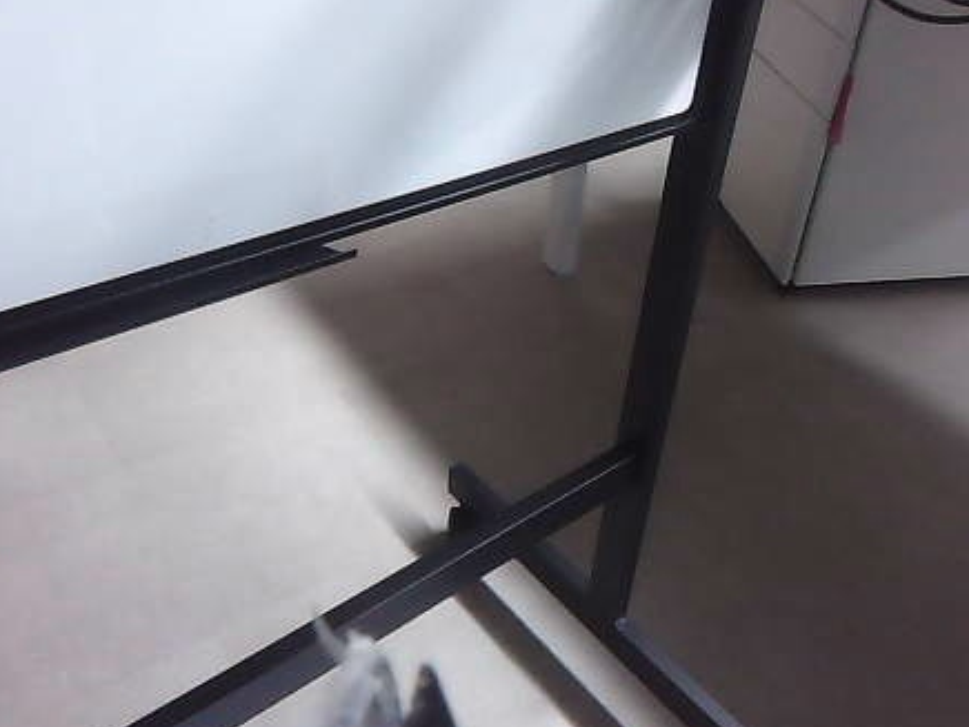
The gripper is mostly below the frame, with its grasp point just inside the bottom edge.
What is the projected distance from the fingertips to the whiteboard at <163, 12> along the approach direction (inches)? Roughly 15.4in ahead of the tips.
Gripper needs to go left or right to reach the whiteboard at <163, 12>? Left, judging by the image.
